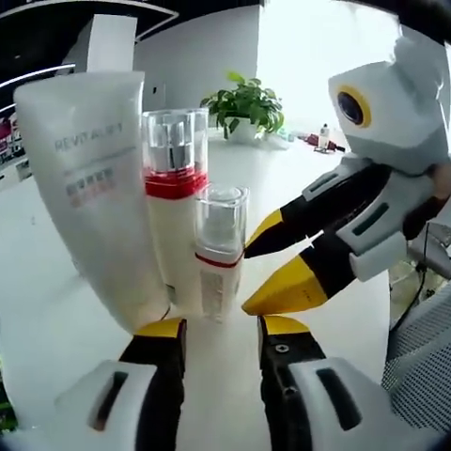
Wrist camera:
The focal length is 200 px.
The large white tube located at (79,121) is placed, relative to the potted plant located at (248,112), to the left in this shot.
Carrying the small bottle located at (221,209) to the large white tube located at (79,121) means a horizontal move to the left in the frame.
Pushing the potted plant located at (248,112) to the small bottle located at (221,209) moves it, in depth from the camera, closer
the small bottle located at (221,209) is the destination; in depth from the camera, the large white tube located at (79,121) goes farther
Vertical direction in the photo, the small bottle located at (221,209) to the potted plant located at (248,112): up.
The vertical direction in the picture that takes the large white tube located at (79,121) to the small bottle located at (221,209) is down.
